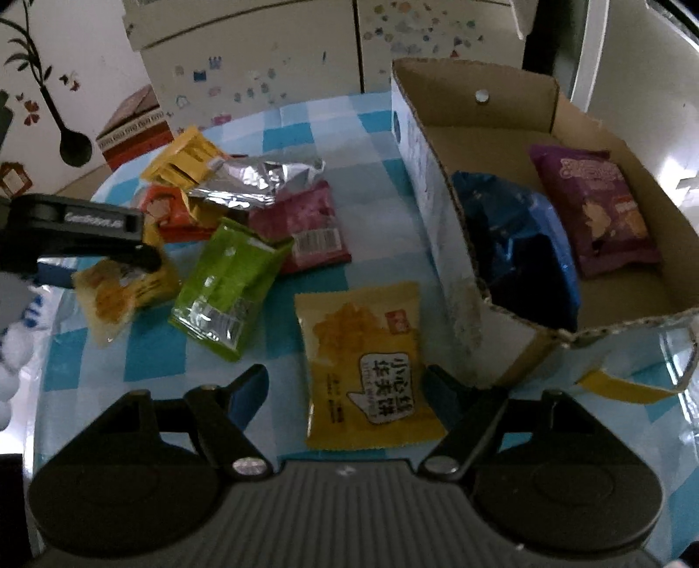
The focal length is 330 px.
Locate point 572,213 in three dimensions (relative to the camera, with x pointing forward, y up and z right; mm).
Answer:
(183, 58, 159)

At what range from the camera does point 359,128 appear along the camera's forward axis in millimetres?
318

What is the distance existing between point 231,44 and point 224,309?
0.329 m

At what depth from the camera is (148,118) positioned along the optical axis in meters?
0.461

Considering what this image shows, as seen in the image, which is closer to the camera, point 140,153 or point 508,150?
point 508,150

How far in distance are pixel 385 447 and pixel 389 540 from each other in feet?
0.346

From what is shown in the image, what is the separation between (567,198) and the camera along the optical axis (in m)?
0.186

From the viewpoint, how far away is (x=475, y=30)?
0.310m

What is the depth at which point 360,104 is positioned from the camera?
35.5 centimetres

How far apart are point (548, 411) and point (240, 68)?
0.435 meters

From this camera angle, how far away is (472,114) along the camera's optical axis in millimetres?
285

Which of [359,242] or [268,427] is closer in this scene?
[268,427]

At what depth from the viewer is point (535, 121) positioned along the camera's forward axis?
28.0 cm

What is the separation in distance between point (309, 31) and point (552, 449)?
1.420ft

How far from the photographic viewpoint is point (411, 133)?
20.8 cm

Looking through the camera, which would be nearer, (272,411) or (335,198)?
(272,411)

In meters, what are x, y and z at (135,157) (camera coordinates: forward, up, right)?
(0.510, 0.277, -0.423)

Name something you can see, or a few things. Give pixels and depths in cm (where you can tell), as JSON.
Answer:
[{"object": "checked tablecloth", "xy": [153, 363], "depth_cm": 18.7}, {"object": "blue bag", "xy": [520, 245]}, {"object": "yellow packet", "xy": [365, 367], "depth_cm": 15.7}, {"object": "purple bag", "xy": [594, 210], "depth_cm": 17.4}, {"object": "gold packet", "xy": [186, 160], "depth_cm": 22.5}, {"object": "cardboard box", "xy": [441, 210]}]
